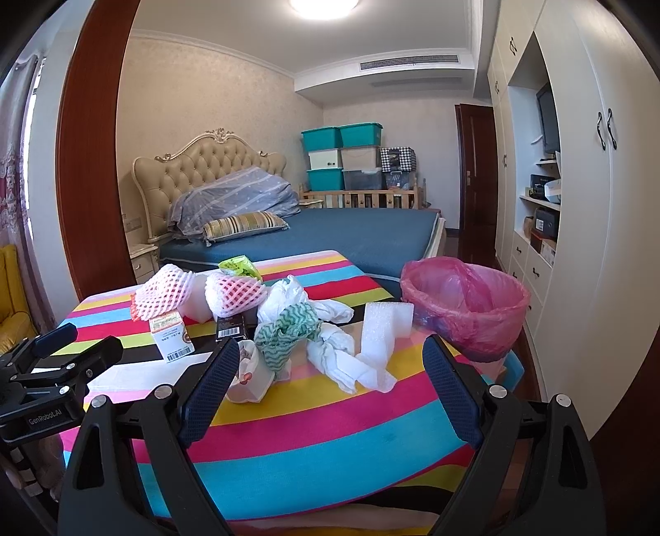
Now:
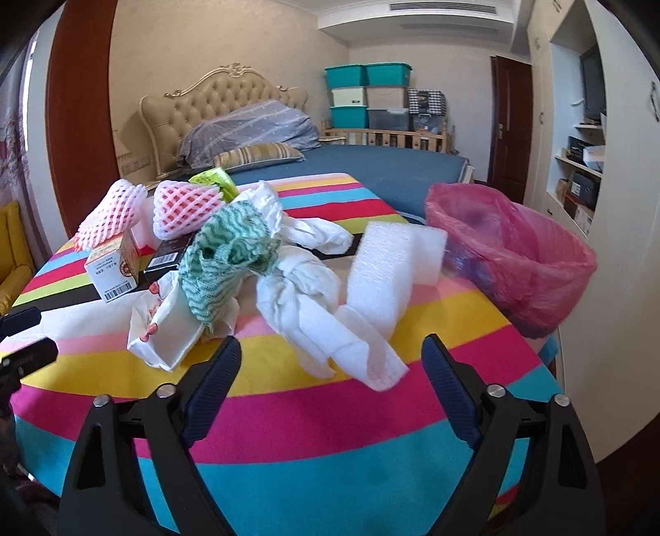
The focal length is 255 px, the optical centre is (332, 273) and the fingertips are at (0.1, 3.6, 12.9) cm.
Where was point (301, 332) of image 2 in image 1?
[339, 370]
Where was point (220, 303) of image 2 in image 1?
[287, 358]
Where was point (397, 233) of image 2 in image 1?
[384, 310]
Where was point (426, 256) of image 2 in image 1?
[402, 322]
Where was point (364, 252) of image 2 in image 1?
[366, 324]
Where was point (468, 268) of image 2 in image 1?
[431, 323]
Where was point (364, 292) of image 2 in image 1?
[370, 346]
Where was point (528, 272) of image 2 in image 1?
[471, 320]
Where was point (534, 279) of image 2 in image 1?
[476, 324]
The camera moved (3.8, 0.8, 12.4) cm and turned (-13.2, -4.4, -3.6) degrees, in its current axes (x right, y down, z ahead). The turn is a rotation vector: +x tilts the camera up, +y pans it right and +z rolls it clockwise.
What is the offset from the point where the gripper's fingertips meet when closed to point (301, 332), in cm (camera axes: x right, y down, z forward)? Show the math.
Same point in image 1: (339, 370)
Lens distortion: small
Corrected for the turn = (339, 370) rotated by (13.2, 4.4, 3.6) degrees = (354, 308)
Shift in x = 354 - 301 = 53 px
Pixels from centre = 354 - 332 = 22 px
Depth = (focal length × move right - pixels from centre × move ahead) / shift = (255 × 3.8 - 22 × 12.4) / 53 = (969 - 272.8) / 53 = 696.2 / 53 = 13.1 cm
Right of the camera = (x - centre x) × depth / focal length = (301 - 332) × 13.1 / 255 = -1.6 cm
Down from the camera = (y - centre y) × depth / focal length = (332 - 273) × 13.1 / 255 = 3.0 cm
Offset = (right, down, depth) - fingertips = (-1.6, 3.0, 13.1) - (0.1, 3.6, 12.9) = (-1.7, -0.6, 0.2) cm
Is that point where the fingertips would close? yes
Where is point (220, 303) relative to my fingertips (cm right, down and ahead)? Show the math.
Same point in image 1: (287, 358)
Lens distortion: small
Corrected for the turn = (287, 358) rotated by (13.2, 4.4, 3.6) degrees = (305, 294)
Shift in x = 305 - 220 = 85 px
Pixels from centre = 305 - 332 = -27 px
Depth = (focal length × move right - pixels from centre × move ahead) / shift = (255 × 3.8 - (-27) × 12.4) / 85 = (969 - (-334.8)) / 85 = 1303.8 / 85 = 15.3 cm
Right of the camera ≈ -7.3 cm
Down from the camera ≈ 2.0 cm
Offset = (right, down, depth) - fingertips = (-7.3, 2.0, 15.3) - (0.1, 3.6, 12.9) = (-7.4, -1.6, 2.4) cm
Is that point where the fingertips would close? no
